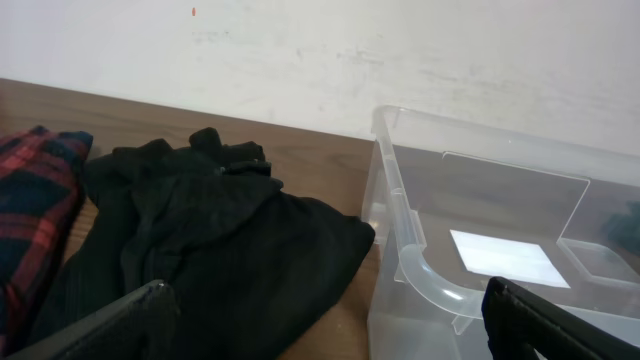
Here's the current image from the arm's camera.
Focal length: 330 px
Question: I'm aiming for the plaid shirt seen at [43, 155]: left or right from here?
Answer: Left for the plaid shirt seen at [43, 155].

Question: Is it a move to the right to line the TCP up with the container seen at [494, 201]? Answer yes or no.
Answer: Yes

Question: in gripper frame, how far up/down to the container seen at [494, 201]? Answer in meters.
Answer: Move the gripper 0.139 m down.

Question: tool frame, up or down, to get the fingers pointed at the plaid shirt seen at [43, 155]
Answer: It's down.

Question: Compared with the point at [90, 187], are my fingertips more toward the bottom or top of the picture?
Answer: The fingertips are nearer the bottom of the picture than the point at [90, 187].

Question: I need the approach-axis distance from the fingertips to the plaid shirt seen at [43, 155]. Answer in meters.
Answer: Still 0.228 m.

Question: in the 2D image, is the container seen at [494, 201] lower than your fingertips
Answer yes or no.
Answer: No.

